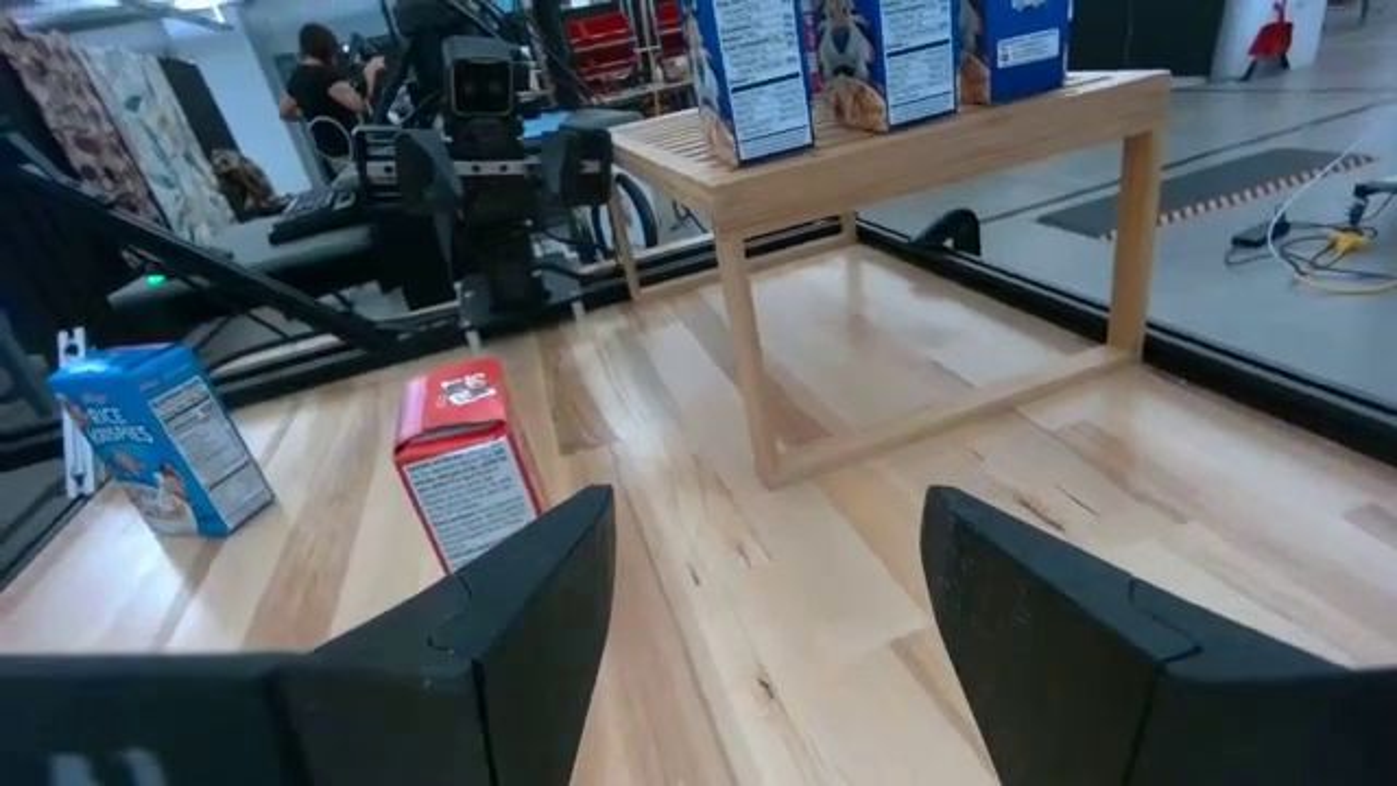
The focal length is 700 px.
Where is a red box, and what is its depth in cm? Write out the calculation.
Location: (463, 461)
Edge pixels: (404, 482), (523, 445)
Apparent span = √((523 − 404)² + (482 − 445)²) = 125 px
Physical span ≈ 4.5 cm
Distance = focal length × physical span ÷ apparent span = 700 × 4.5 ÷ 125 = 25.2 cm
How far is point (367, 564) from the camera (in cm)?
41.4
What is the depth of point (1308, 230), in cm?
268.5
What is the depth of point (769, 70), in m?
0.338
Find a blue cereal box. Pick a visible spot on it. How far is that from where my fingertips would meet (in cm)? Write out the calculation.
Where the fingertips would meet: at (771, 517), depth ≈ 10.9 cm
Blue cereal box: at (134, 391), depth ≈ 42.4 cm
Forward = object depth − fingertip depth = 42.4 − 10.9 = 31.5 cm
Right of the fingertips ≈ -35.9 cm
Down from the fingertips ≈ -2.2 cm
Distance = √(forward² + right² + down²) = √(31.5² + (-35.9)² + (-2.2)²) = 47.8 cm
